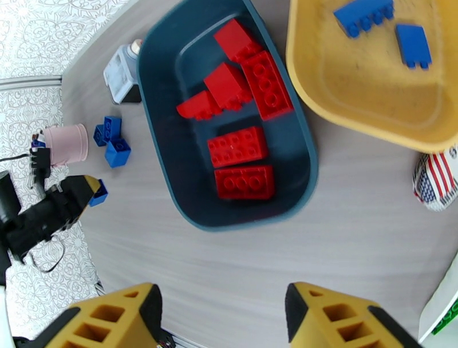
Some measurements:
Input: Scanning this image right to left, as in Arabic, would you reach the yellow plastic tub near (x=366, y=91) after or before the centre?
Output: before
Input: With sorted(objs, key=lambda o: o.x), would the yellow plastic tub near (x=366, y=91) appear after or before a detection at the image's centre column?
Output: after
